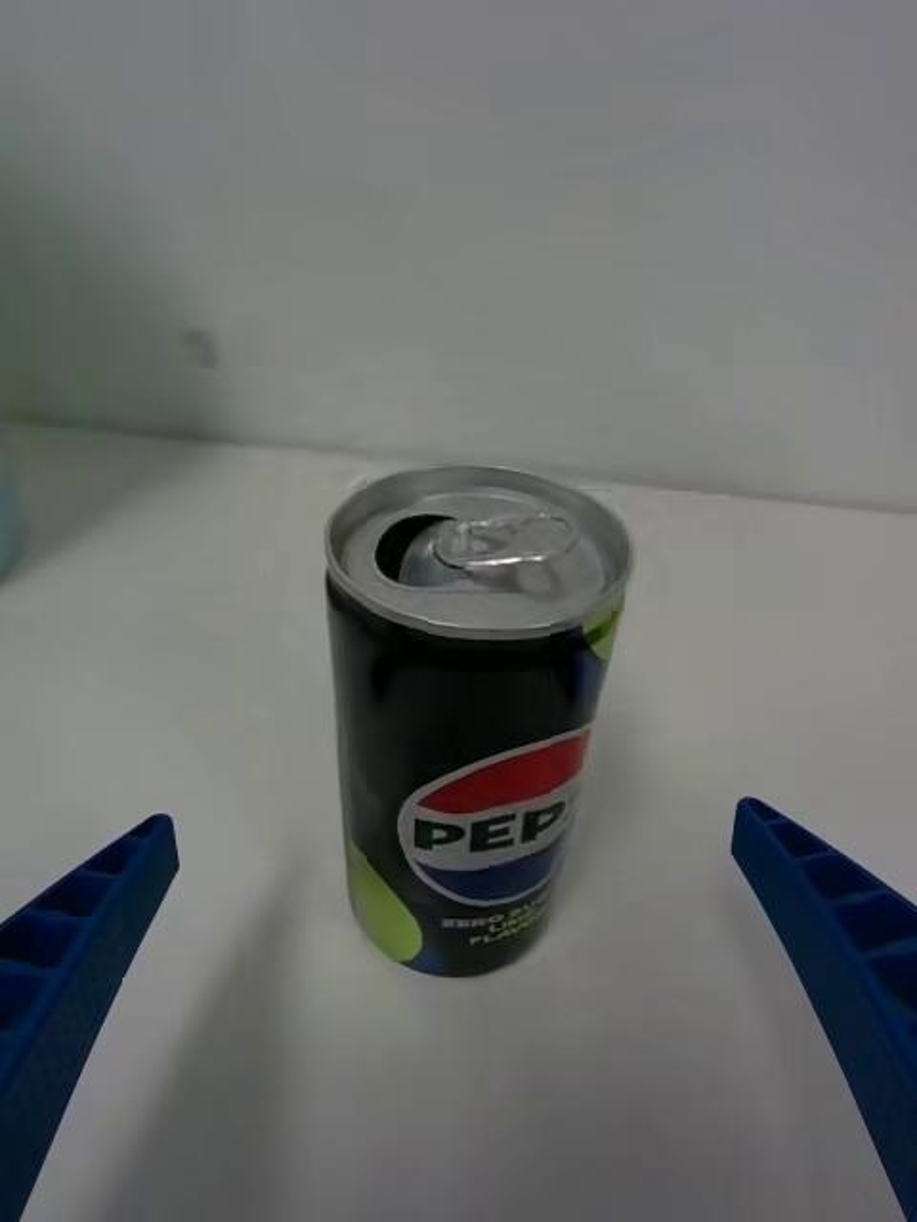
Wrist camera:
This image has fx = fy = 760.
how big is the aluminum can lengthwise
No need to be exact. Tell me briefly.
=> Approximately 112 millimeters.
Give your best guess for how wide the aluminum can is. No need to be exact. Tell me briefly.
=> About 47 millimeters.
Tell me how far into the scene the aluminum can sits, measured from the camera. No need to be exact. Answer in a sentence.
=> I'd say 119 millimeters.
